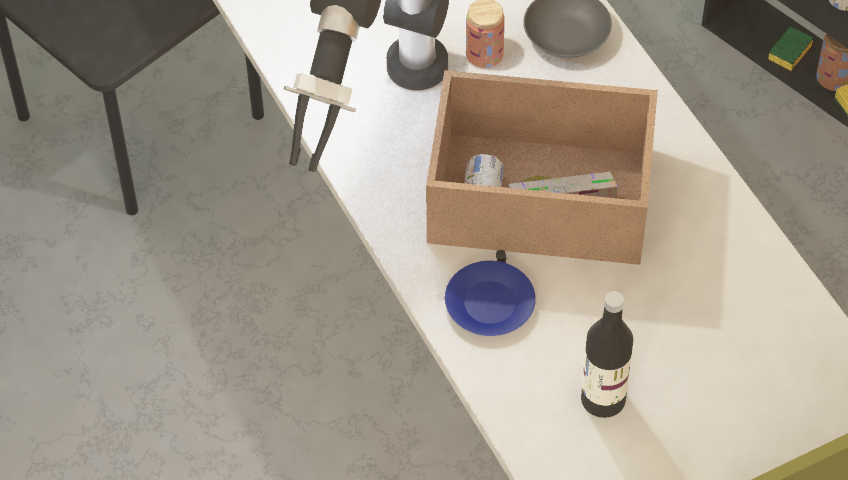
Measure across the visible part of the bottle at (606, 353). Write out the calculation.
Physical span ≈ 7.4 cm
Endpoints: (585, 351), (630, 356)
Span in pixels = √((630 − 585)² + (356 − 351)²) = 45 px
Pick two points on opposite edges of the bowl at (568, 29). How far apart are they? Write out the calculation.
Physical span ≈ 16.3 cm
Endpoints: (524, 29), (610, 29)
Span in pixels = 610 − 524 = 86 px
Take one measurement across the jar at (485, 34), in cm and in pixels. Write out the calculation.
Physical span ≈ 6.9 cm
Endpoints: (466, 34), (503, 34)
Span in pixels = 503 − 466 = 37 px
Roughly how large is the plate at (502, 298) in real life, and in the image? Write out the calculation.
Physical span ≈ 15.6 cm
Endpoints: (445, 298), (535, 298)
Span in pixels = 535 − 445 = 90 px
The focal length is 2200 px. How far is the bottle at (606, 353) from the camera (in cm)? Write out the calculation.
Distance from the camera = focal length × physical span / span in pixels = 2200 × 7.4 / 45 = 361.8 cm
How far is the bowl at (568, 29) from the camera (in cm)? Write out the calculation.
Distance from the camera = focal length × physical span / span in pixels = 2200 × 16.3 / 86 = 417.0 cm
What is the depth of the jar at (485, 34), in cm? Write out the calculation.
Distance from the camera = focal length × physical span / span in pixels = 2200 × 6.9 / 37 = 410.3 cm
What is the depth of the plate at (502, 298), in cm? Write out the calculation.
Distance from the camera = focal length × physical span / span in pixels = 2200 × 15.6 / 90 = 381.3 cm
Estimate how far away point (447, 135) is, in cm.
397.3
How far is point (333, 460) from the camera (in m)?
4.518
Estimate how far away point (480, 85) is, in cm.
392.8
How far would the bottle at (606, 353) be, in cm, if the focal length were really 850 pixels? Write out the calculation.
Distance from the camera = focal length × physical span / span in pixels = 850 × 7.4 / 45 = 139.8 cm
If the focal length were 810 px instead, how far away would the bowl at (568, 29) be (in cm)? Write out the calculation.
Distance from the camera = focal length × physical span / span in pixels = 810 × 16.3 / 86 = 153.5 cm
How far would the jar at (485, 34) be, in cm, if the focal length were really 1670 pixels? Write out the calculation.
Distance from the camera = focal length × physical span / span in pixels = 1670 × 6.9 / 37 = 311.4 cm
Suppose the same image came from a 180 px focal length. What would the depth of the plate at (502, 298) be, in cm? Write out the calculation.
Distance from the camera = focal length × physical span / span in pixels = 180 × 15.6 / 90 = 31.2 cm
